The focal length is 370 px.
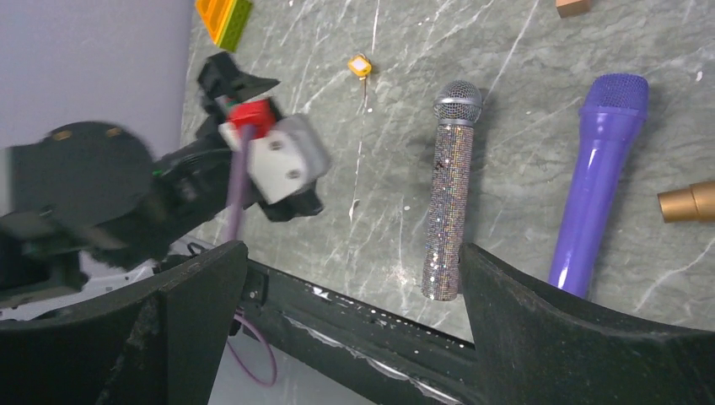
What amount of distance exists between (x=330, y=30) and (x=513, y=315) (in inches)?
21.12

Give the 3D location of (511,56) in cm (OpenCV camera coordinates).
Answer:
(15.6, -15.2, 38.4)

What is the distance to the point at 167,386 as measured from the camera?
0.090 m

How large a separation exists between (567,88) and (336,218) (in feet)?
1.051

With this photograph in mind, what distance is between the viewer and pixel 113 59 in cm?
72.0

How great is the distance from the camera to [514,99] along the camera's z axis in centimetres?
38.1

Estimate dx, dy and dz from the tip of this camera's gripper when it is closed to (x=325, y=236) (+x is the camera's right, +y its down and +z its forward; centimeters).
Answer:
(-5.1, 3.4, 38.6)

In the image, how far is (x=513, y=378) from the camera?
0.299 ft

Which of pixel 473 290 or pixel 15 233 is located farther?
pixel 15 233

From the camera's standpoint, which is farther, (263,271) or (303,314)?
(263,271)

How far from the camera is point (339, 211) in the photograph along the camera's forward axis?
520 millimetres

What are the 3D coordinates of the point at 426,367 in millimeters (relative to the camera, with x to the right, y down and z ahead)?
(73, 196, 429)

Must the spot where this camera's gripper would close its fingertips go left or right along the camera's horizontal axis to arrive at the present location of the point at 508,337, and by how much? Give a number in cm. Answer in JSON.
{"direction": "right", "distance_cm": 4.3}

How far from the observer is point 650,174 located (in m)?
0.311

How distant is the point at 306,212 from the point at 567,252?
230 millimetres

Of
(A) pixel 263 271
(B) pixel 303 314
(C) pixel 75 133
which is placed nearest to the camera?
(C) pixel 75 133

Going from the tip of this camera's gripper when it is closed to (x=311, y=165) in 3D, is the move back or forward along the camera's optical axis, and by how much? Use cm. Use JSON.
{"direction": "forward", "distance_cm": 8.0}

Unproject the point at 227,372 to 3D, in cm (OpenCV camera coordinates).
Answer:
(-25.0, 31.4, 66.5)

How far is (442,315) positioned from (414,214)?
0.122 m

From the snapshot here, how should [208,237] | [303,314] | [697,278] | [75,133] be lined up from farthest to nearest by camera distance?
[208,237]
[303,314]
[697,278]
[75,133]

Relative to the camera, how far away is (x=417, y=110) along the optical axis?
450 mm

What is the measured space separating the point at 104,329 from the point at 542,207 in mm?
371

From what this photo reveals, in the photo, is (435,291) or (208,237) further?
(208,237)

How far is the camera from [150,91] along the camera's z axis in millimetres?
780

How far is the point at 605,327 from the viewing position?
6.2 centimetres

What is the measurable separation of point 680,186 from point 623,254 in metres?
0.071

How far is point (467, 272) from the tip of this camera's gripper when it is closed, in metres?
0.047
